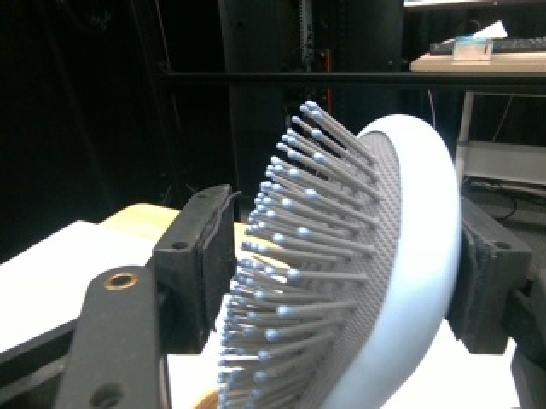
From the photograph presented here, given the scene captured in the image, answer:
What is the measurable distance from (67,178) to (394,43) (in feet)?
4.00

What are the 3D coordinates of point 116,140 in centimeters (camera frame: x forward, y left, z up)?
(138.5, 56.6, 23.4)

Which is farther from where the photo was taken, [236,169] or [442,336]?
[236,169]

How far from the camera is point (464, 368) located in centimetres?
26.7

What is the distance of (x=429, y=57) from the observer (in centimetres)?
108.6

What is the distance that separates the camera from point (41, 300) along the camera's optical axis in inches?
15.54

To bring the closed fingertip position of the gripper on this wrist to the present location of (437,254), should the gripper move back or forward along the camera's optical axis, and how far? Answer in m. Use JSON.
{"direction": "back", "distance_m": 0.038}

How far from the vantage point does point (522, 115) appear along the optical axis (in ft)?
4.71

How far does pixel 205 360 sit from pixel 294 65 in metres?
1.76

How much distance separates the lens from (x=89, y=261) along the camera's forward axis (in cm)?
44.9

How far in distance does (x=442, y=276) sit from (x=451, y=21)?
1770 mm

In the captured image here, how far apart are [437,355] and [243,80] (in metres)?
1.05

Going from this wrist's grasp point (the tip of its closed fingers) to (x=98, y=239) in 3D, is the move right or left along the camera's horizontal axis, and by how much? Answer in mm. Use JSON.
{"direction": "left", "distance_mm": 240}

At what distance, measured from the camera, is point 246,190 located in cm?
149.6

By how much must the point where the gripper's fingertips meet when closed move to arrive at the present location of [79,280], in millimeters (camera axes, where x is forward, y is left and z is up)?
(307, 227, -77)

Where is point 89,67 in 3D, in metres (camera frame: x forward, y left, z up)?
(1.253, 0.602, 0.454)

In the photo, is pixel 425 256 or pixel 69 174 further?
pixel 69 174

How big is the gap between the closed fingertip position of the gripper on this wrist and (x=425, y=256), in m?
0.04

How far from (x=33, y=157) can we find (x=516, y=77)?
132.6 centimetres

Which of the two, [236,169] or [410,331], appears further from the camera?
[236,169]

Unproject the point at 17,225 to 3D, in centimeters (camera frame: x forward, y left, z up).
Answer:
(115.4, 76.4, -6.4)

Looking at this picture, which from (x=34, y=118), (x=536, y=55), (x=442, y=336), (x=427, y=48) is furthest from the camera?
(x=427, y=48)

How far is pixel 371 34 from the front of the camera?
141.1cm

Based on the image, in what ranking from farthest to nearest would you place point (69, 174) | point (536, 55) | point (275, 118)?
1. point (275, 118)
2. point (69, 174)
3. point (536, 55)

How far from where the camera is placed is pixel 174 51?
4.357 ft

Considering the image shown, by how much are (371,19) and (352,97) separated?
1.257 ft

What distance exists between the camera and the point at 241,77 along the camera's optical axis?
3.855ft
